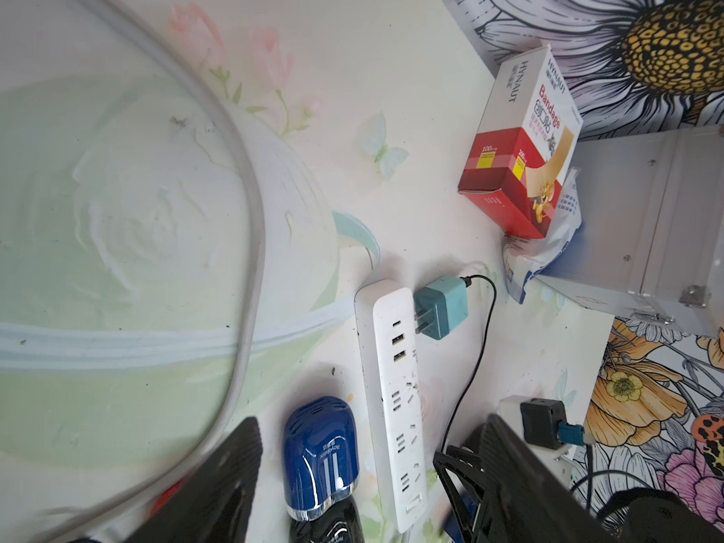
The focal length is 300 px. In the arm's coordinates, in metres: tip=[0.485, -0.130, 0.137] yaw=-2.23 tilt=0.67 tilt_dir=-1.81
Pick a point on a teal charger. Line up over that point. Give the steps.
Teal charger: at (441, 307)
Where the gripper would land: (260, 310)
Offset right in the picture ≈ 0.145 m
Offset up in the picture ≈ -0.023 m
Picture right, in the arm's axes = (cos(yaw), sin(yaw)) = (cos(-2.23), sin(-2.23)) = (-0.612, -0.790)
Picture up, in the arm's axes = (-sin(yaw), cos(yaw)) = (0.790, -0.612)
Move = offset right × picture right + offset up × picture up = 0.145 × (-0.612, -0.790) + (-0.023) × (0.790, -0.612) = (-0.107, -0.100) m
Target = tip + move = (0.485, -0.130) + (-0.107, -0.100) = (0.378, -0.230) m
Length of the move = √((-0.107)² + (-0.100)²) = 0.146 m
Already lined up (within 0.02 m)? 0.146 ≥ 0.02, so no
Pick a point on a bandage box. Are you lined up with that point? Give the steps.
Bandage box: at (517, 154)
Where the gripper would land: (260, 310)
Offset right in the picture ≈ 0.214 m
Offset up in the picture ≈ 0.099 m
Picture right, in the arm's axes = (cos(yaw), sin(yaw)) = (cos(-2.23), sin(-2.23)) = (-0.612, -0.790)
Picture up, in the arm's axes = (-sin(yaw), cos(yaw)) = (0.790, -0.612)
Move = offset right × picture right + offset up × picture up = 0.214 × (-0.612, -0.790) + 0.099 × (0.790, -0.612) = (-0.053, -0.230) m
Target = tip + move = (0.485, -0.130) + (-0.053, -0.230) = (0.432, -0.360) m
Length of the move = √((-0.053)² + (-0.230)²) = 0.236 m
Lined up (within 0.02 m)? 0.236 ≥ 0.02, so no
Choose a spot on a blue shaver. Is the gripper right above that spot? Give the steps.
Blue shaver: at (322, 451)
Where the gripper would land: (260, 310)
Offset right in the picture ≈ 0.024 m
Offset up in the picture ≈ -0.090 m
Picture right, in the arm's axes = (cos(yaw), sin(yaw)) = (cos(-2.23), sin(-2.23)) = (-0.612, -0.790)
Picture up, in the arm's axes = (-sin(yaw), cos(yaw)) = (0.790, -0.612)
Move = offset right × picture right + offset up × picture up = 0.024 × (-0.612, -0.790) + (-0.090) × (0.790, -0.612) = (-0.086, 0.036) m
Target = tip + move = (0.485, -0.130) + (-0.086, 0.036) = (0.399, -0.094) m
Length of the move = √((-0.086)² + 0.036²) = 0.093 m
Lined up (within 0.02 m)? 0.093 ≥ 0.02, so no
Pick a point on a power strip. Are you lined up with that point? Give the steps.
Power strip: at (392, 377)
Where the gripper would land: (260, 310)
Offset right in the picture ≈ 0.090 m
Offset up in the picture ≈ -0.066 m
Picture right, in the arm's axes = (cos(yaw), sin(yaw)) = (cos(-2.23), sin(-2.23)) = (-0.612, -0.790)
Picture up, in the arm's axes = (-sin(yaw), cos(yaw)) = (0.790, -0.612)
Move = offset right × picture right + offset up × picture up = 0.090 × (-0.612, -0.790) + (-0.066) × (0.790, -0.612) = (-0.107, -0.031) m
Target = tip + move = (0.485, -0.130) + (-0.107, -0.031) = (0.378, -0.161) m
Length of the move = √((-0.107)² + (-0.031)²) = 0.111 m
Lined up (within 0.02 m)? 0.111 ≥ 0.02, so no
